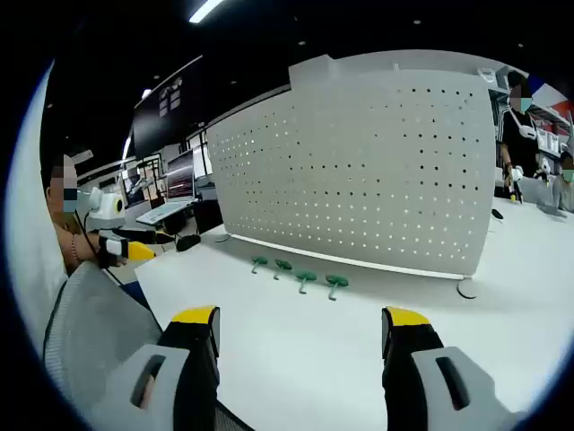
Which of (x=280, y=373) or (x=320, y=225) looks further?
(x=320, y=225)

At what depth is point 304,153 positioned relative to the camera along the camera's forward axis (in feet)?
1.19

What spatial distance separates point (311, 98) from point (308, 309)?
0.38 metres

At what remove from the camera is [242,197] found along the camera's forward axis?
519 mm

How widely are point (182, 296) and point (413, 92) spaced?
583 millimetres

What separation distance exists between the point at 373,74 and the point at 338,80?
2.60 inches

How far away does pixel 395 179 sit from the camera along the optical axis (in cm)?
28.5

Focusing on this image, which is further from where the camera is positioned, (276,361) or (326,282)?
(326,282)

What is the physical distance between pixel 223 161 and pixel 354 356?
559mm

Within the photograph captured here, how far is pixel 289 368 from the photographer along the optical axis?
0.19m

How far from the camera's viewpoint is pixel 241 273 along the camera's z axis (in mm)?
410

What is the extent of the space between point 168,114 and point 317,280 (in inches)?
36.28

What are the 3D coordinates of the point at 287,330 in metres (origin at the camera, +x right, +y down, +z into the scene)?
(-0.015, 0.164, 0.248)

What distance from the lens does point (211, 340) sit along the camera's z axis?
74 mm

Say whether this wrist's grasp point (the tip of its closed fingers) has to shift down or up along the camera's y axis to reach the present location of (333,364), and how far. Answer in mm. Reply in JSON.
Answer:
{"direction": "down", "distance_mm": 124}

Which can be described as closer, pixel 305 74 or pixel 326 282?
pixel 326 282

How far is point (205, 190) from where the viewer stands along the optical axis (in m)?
2.93

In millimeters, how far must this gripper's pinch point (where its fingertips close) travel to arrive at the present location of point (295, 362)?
144

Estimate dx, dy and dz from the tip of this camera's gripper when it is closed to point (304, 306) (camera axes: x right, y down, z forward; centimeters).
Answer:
(0.0, 8.9, 16.7)

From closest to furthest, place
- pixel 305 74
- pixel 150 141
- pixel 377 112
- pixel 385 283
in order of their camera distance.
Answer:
pixel 377 112 < pixel 385 283 < pixel 150 141 < pixel 305 74

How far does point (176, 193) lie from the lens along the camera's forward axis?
86.0 cm

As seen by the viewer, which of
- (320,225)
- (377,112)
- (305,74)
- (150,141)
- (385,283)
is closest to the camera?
(377,112)

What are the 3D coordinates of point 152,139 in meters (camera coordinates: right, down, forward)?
(-0.745, -0.415, 0.694)

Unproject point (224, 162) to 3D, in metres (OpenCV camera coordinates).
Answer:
(-0.215, -0.172, 0.512)

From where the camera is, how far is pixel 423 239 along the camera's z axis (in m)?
0.29

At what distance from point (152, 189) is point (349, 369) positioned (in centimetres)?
511.6

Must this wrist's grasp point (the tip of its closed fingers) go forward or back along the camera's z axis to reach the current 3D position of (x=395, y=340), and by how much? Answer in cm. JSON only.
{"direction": "back", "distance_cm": 6.0}
